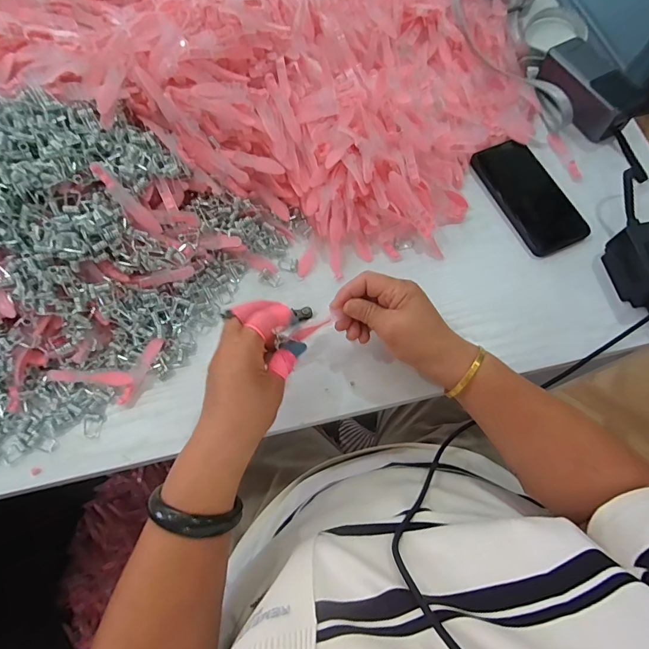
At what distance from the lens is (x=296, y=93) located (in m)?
0.469

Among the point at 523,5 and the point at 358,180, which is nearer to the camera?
the point at 358,180

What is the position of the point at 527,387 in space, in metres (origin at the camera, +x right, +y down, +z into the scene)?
(0.182, 0.057, 0.342)

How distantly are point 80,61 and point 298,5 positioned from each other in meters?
0.285

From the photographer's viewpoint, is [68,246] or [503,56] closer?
[68,246]

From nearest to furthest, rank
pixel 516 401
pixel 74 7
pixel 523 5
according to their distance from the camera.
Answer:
pixel 516 401 → pixel 74 7 → pixel 523 5

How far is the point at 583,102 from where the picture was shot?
0.496 metres

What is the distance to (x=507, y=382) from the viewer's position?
0.343m

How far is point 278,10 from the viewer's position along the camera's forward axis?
0.530 metres

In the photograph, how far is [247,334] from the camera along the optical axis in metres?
0.322

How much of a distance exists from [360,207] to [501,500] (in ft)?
1.136

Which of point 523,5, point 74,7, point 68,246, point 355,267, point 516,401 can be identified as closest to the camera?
point 516,401

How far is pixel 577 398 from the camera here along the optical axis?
1.175 m

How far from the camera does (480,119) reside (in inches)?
20.12

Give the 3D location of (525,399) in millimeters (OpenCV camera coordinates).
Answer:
(178, 66, 338)

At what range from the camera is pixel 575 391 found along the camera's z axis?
1.178 meters

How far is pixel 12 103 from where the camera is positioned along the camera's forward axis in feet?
1.280

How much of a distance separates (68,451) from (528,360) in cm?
47.0

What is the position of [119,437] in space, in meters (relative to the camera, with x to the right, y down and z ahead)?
(-0.200, 0.112, 0.396)

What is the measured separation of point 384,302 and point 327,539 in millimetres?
203

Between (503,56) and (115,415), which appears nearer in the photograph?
(115,415)

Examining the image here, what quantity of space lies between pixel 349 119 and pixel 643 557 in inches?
18.82

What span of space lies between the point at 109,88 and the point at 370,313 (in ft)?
1.105
